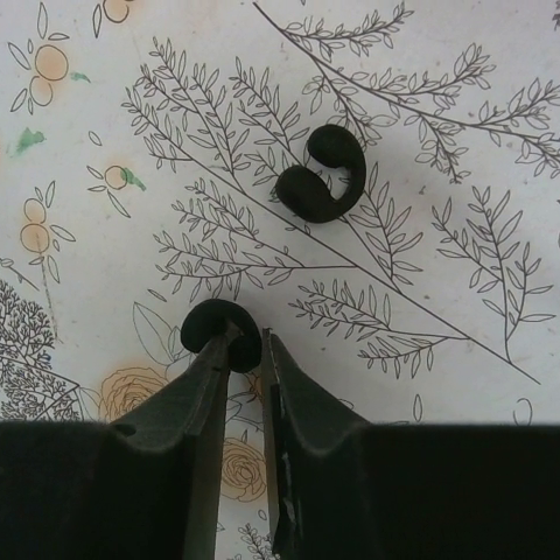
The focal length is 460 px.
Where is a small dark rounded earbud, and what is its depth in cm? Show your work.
Location: (335, 146)
Endpoints: (298, 215), (355, 139)
Apparent span = √((355 − 298)² + (215 − 139)²) = 95 px
True span ≈ 2.6 cm
Depth = focal length × true span ÷ apparent span = 460 × 2.6 ÷ 95 = 12.6 cm
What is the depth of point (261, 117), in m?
0.138
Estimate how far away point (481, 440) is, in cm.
3.3
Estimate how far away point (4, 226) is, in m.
0.172
